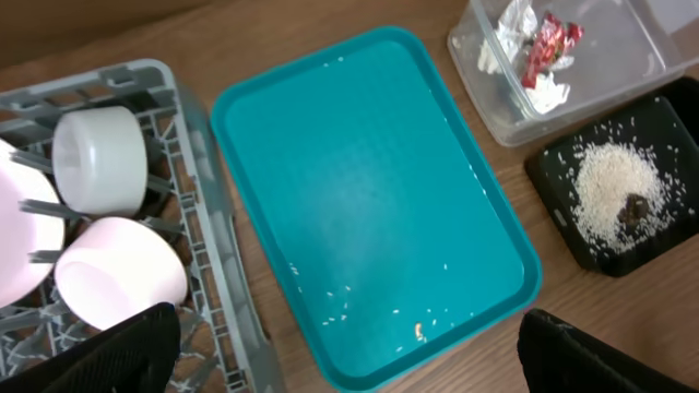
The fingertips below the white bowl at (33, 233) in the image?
yes

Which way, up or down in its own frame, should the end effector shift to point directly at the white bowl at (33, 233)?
down

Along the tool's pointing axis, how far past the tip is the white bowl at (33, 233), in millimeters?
251

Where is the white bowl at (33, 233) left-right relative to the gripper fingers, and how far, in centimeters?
34.2 to the left

